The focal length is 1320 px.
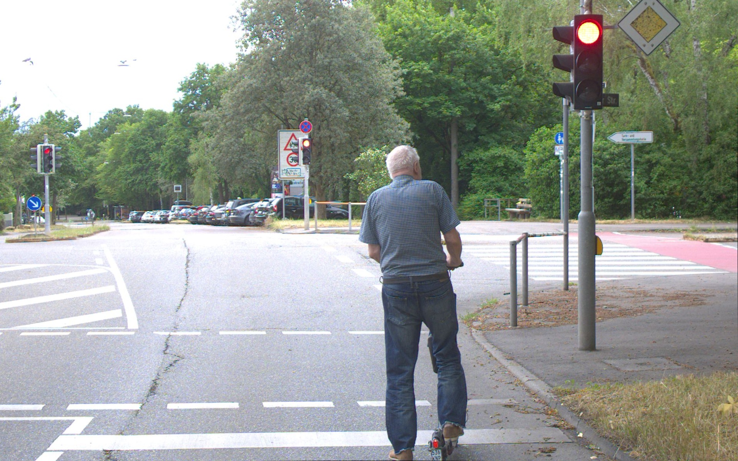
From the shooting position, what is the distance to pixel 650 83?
1972 inches

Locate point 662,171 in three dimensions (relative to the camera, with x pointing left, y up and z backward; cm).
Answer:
(-992, 181, -4412)

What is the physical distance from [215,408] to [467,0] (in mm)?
61663

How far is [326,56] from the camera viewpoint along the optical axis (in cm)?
5651

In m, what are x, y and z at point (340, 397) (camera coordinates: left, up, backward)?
(0.20, -1.31, -10.13)

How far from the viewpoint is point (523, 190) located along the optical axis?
196 feet

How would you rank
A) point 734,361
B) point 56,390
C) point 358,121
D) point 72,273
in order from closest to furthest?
point 56,390 < point 734,361 < point 72,273 < point 358,121

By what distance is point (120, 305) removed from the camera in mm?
17426

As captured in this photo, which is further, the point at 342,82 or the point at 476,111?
the point at 476,111

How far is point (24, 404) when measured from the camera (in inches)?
381

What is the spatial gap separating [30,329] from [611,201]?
3208cm

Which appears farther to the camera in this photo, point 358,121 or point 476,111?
point 476,111

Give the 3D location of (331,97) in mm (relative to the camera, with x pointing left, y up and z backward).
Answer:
(1340, 4902, -50358)

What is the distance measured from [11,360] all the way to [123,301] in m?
5.85

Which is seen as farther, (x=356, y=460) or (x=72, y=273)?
(x=72, y=273)

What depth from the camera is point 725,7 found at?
4170 centimetres

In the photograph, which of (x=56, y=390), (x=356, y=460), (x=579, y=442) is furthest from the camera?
(x=56, y=390)

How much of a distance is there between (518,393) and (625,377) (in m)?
0.95

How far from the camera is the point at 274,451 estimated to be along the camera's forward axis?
7.98 m

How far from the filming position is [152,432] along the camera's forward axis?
862 centimetres

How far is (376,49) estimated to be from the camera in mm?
52681

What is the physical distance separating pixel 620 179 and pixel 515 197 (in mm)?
15963

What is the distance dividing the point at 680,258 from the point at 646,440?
65.7 ft
